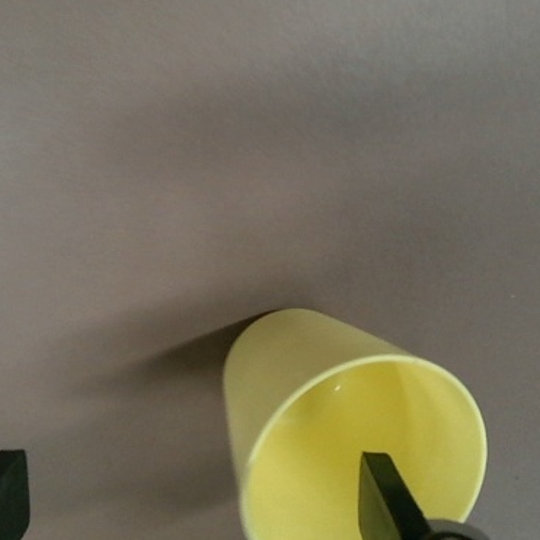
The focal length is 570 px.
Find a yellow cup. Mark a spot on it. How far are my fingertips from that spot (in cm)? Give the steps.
Where the fingertips would meet: pixel (193, 485), depth ≈ 16.4 cm
Yellow cup: pixel (297, 469), depth ≈ 21.9 cm
Ahead = object depth - fingertip depth = 21.9 - 16.4 = 5.5 cm
Right of the fingertips ≈ 3.7 cm
Down from the fingertips ≈ 1.4 cm
Straight-line distance = sqrt(ahead^2 + right^2 + down^2) = sqrt(5.5^2 + 3.7^2 + 1.4^2) = 6.8 cm
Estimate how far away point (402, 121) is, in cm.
23.0
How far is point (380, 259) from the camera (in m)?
0.242
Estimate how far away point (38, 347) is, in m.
0.223
